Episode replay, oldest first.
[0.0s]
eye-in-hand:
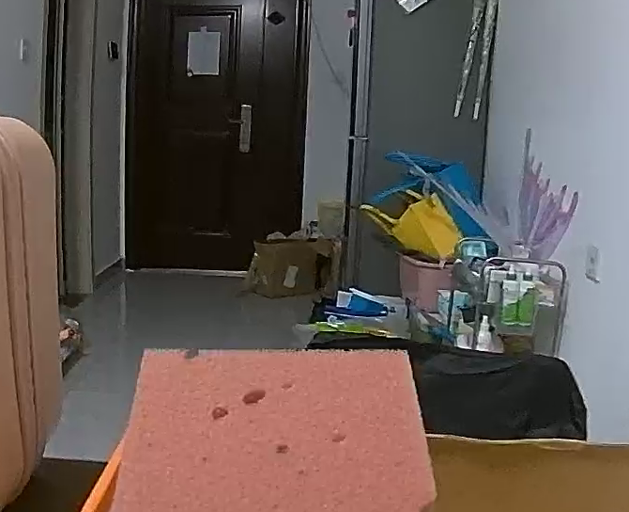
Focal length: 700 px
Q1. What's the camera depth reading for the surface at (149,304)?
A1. 3.78 meters

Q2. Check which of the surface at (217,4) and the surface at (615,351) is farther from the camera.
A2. The surface at (217,4)

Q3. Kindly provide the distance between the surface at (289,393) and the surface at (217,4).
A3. 4.65 meters

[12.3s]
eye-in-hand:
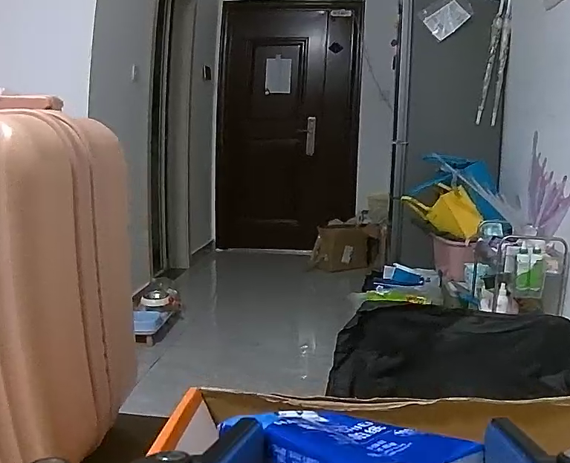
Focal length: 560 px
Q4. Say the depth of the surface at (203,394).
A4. 0.33 meters

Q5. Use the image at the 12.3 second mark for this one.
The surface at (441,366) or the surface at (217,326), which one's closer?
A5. The surface at (441,366)

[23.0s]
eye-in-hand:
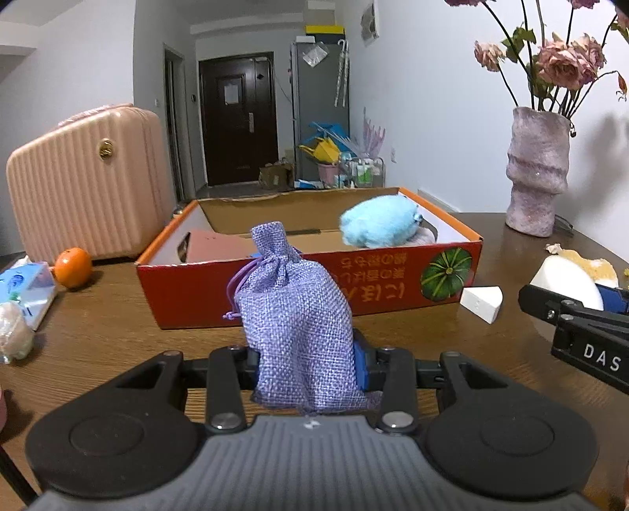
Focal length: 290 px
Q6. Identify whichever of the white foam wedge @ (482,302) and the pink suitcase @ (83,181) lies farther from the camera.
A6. The pink suitcase

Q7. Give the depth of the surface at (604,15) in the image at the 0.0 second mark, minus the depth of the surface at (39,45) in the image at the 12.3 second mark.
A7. -0.74 meters

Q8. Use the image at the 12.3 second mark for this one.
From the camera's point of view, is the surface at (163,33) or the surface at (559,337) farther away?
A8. The surface at (163,33)

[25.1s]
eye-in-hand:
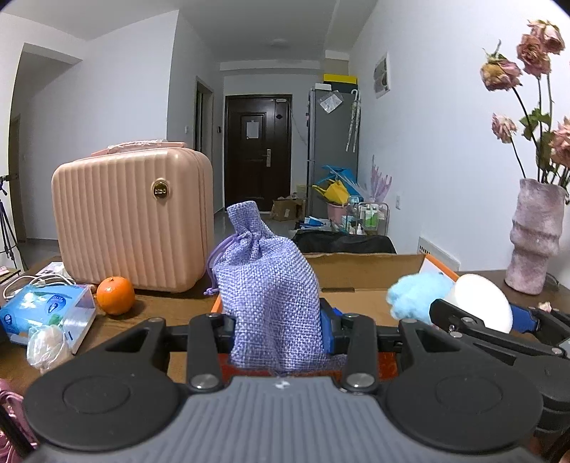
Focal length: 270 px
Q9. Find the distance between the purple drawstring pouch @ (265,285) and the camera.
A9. 0.12 meters

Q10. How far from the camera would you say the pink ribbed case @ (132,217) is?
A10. 0.36 meters

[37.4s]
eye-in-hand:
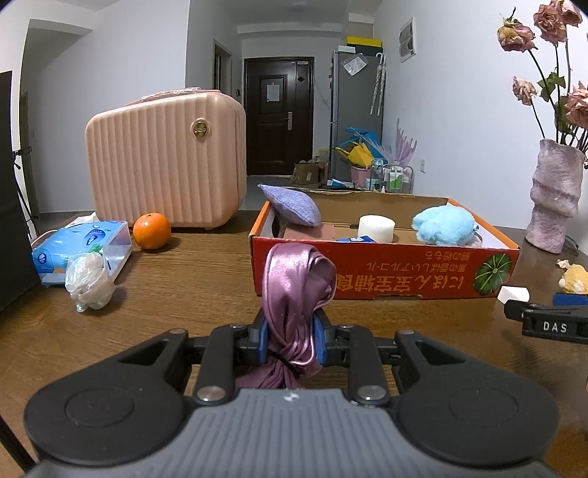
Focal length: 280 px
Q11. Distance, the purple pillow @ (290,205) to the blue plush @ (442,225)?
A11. 0.20 meters

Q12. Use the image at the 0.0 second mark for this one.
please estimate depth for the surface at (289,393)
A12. 0.16 meters

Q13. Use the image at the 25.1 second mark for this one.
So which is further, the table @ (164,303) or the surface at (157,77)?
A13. The surface at (157,77)

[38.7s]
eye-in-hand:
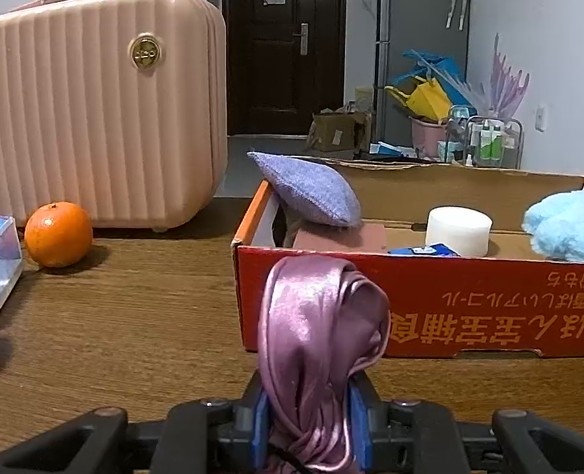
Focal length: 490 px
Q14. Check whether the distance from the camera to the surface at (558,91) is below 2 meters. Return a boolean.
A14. True

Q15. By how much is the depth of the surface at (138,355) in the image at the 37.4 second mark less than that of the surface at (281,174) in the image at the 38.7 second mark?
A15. 0.29 meters

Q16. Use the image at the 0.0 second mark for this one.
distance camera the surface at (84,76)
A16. 3.69 meters

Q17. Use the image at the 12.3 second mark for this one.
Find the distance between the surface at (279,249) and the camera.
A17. 4.71 meters

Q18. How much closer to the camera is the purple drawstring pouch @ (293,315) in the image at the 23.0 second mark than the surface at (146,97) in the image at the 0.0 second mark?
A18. 4.40 meters

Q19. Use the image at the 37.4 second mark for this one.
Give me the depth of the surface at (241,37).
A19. 3.58 meters

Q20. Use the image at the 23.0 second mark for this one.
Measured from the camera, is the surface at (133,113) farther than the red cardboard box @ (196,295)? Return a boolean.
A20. True

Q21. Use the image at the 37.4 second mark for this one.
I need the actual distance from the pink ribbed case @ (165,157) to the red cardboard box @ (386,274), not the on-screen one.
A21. 0.37 meters

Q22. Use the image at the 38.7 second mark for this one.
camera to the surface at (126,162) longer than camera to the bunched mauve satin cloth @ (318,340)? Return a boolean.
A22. True

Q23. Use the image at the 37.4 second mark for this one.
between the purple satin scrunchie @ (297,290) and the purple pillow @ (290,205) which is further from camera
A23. The purple pillow

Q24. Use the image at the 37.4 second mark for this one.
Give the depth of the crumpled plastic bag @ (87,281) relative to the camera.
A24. 0.23 meters

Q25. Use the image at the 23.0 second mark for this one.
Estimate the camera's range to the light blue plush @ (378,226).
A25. 0.28 meters

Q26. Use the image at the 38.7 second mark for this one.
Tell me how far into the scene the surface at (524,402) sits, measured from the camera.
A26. 0.24 meters

